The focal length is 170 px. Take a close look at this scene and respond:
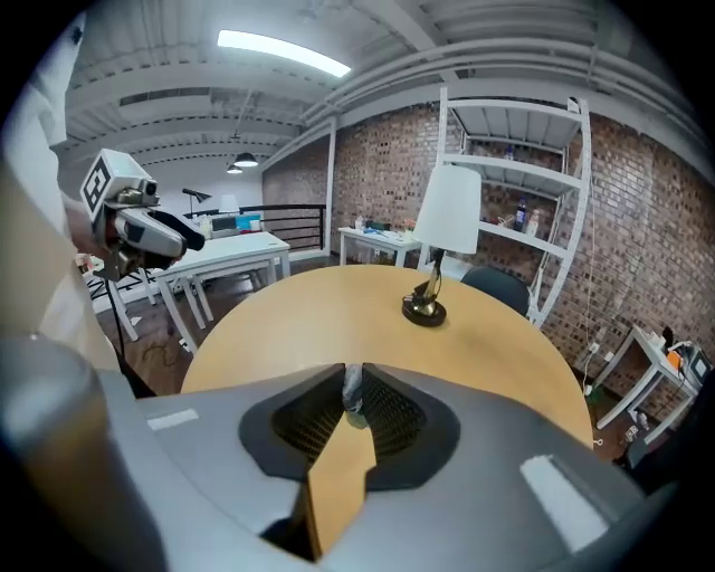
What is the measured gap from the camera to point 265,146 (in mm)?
4228

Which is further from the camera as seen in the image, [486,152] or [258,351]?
[486,152]

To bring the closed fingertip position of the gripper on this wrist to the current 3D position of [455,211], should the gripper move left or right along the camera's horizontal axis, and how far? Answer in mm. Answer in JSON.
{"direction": "right", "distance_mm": 205}

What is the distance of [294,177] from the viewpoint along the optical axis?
379.7cm

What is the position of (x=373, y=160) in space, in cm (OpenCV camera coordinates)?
(24.5, -178.4, 210.8)

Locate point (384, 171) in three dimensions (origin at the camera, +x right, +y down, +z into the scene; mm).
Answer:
(384, -1536, 2037)

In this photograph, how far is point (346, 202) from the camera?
8.970 feet

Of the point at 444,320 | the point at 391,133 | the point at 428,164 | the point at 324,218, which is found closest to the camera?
the point at 444,320

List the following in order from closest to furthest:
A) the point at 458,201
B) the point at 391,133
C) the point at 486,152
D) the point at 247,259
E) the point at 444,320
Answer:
the point at 458,201 → the point at 444,320 → the point at 247,259 → the point at 486,152 → the point at 391,133

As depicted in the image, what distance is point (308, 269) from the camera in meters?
2.724

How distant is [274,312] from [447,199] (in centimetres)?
49.6

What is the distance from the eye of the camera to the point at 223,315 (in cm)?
146.1

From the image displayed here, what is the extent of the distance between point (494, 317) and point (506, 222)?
91.2cm

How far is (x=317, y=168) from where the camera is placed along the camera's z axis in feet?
9.969

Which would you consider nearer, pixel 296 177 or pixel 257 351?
pixel 257 351

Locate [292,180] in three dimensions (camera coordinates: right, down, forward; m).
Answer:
(-1.727, -2.772, 3.939)

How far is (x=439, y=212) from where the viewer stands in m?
0.313

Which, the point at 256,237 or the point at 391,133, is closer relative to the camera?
the point at 256,237

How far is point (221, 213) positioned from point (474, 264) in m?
2.629

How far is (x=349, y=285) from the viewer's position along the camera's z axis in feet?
1.978

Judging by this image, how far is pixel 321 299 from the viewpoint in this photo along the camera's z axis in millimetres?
506

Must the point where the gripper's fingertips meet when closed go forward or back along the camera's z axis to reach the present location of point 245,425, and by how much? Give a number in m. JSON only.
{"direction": "back", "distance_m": 0.068}

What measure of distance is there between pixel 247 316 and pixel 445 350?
499 mm

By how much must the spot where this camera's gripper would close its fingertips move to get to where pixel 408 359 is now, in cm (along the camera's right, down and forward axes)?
(11.4, 10.3, 21.8)

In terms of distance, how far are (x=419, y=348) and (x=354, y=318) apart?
0.580 ft

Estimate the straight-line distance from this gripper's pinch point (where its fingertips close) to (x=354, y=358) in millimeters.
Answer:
238

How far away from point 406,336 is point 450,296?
309 mm
